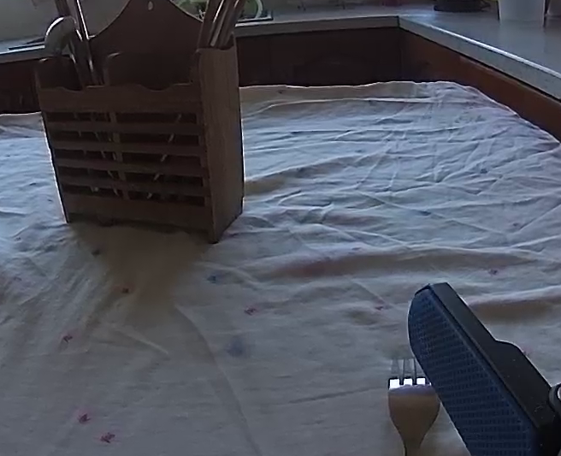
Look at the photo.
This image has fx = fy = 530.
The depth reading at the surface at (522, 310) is 279 millimetres.
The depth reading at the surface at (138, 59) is 371 millimetres.
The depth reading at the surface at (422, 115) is 619 millimetres.
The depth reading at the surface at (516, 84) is 687 millimetres.
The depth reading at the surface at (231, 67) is 372 millimetres.
